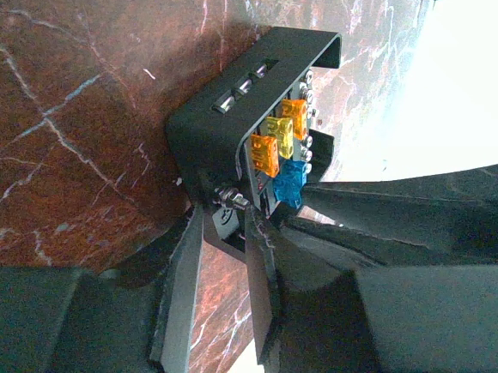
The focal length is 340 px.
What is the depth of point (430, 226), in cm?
13.0
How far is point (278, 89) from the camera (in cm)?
12.1
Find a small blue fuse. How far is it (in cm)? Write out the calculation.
Pixel: (288, 183)
Endpoints: (285, 201), (295, 161)
Size in pixels = √((295 − 285)² + (201 − 161)²) = 41 px
Physical size ≈ 2.1 cm
Distance = focal length × physical size / size in pixels = 340 × 2.1 / 41 = 17.4 cm
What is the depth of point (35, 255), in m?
0.10
